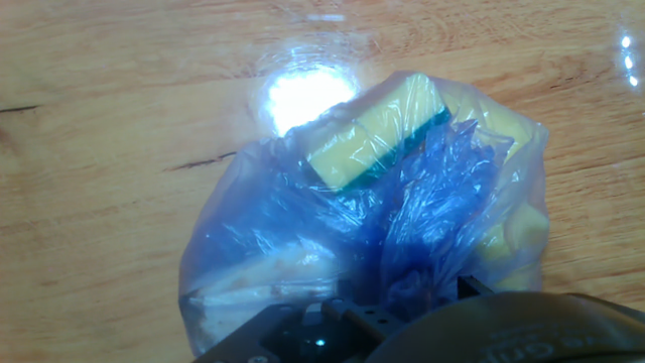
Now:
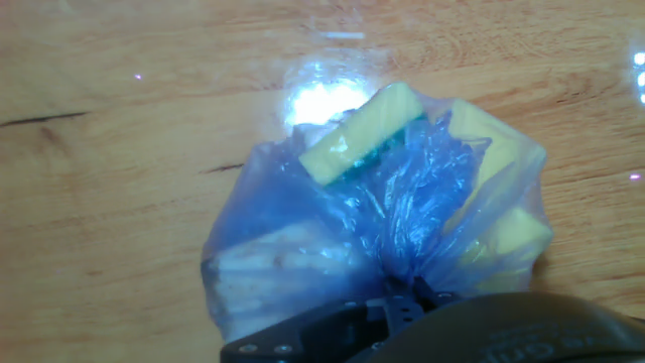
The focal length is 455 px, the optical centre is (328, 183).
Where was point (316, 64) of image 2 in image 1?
[292, 49]
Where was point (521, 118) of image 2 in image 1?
[513, 105]
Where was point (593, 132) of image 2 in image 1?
[588, 119]
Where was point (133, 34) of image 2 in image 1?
[88, 18]
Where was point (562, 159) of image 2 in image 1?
[557, 149]
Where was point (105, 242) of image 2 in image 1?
[61, 249]
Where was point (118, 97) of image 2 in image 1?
[72, 88]
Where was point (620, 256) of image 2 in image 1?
[619, 251]
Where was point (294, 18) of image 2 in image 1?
out of view
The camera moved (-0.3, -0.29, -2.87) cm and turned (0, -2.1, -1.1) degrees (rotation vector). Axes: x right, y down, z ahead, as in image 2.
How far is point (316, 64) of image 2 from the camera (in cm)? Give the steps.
In image 1: (292, 49)
Lens distortion: small
With the camera's turn undone = (292, 49) rotated by (0, 2.1, 1.1) degrees = (311, 49)
Shift in y = 49 − 64 = -15 px
Pixels from centre = 49 − 183 = -134 px
Depth = (focal length × move down − pixels from centre × move ahead) ÷ shift = (455 × (-0.29) − (-134) × (-2.87)) ÷ (-15) = (-131.95 − 384.58) ÷ (-15) = -516.53 ÷ (-15) = 34.4 cm
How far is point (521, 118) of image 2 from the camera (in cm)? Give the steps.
In image 1: (513, 105)
Lens distortion: small
With the camera's turn undone = (513, 105) rotated by (0, 2.1, 1.1) degrees = (534, 108)
Shift in x = 534 − 521 = 13 px
Pixels from centre = 534 − 328 = 206 px
Depth = (focal length × move right − pixels from centre × move ahead) ÷ shift = (455 × (-0.3) − 206 × (-2.87)) ÷ 13 = (-136.5 − (-591.22)) ÷ 13 = 454.72 ÷ 13 = 35.0 cm
